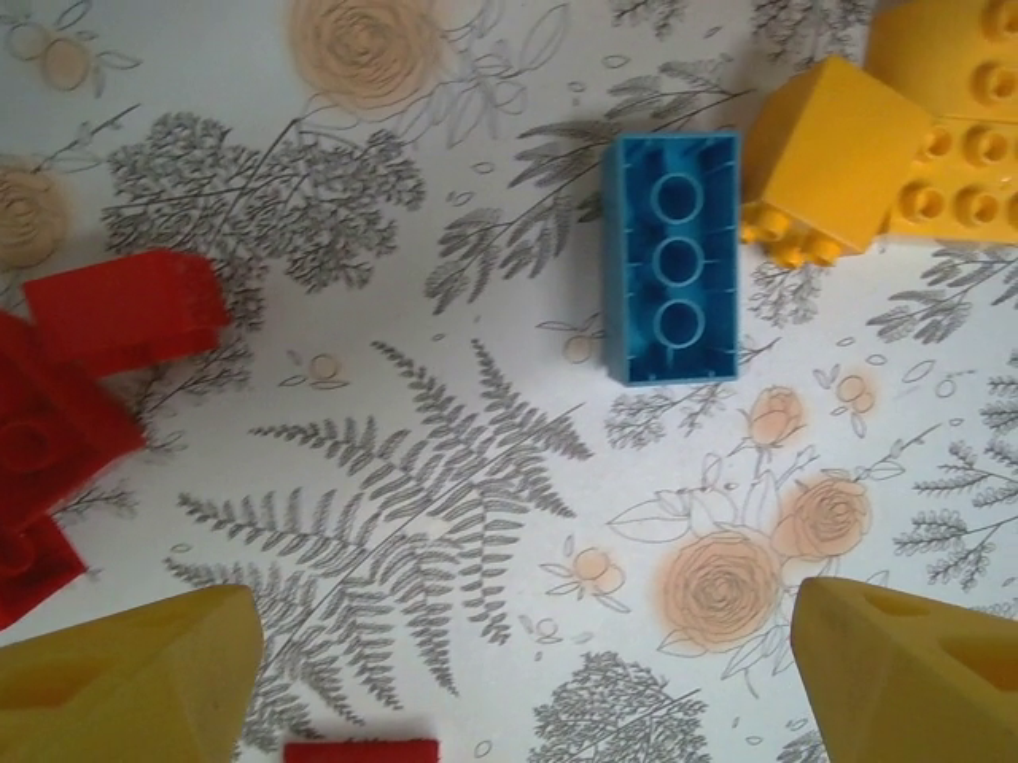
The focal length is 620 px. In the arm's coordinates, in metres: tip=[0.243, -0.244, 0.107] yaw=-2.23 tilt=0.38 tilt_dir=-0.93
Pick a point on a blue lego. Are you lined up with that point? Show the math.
Blue lego: pixel (670, 259)
Where the gripper would land: (490, 471)
Gap right in the picture ≈ 0.050 m
Gap up in the picture ≈ 0.060 m
Picture right, in the arm's axes = (cos(yaw), sin(yaw)) = (cos(-2.23), sin(-2.23)) = (-0.612, -0.790)
Picture up, in the arm's axes = (-sin(yaw), cos(yaw)) = (0.790, -0.612)
Move = gap right × picture right + gap up × picture up = 0.050 × (-0.612, -0.790) + 0.060 × (0.790, -0.612) = (0.017, -0.076) m
Target = tip + move = (0.243, -0.244) + (0.017, -0.076) = (0.260, -0.320) m
Length of the move = √(0.017² + (-0.076)²) = 0.078 m
Lined up (within 0.02 m)? 0.078 ≥ 0.02, so no
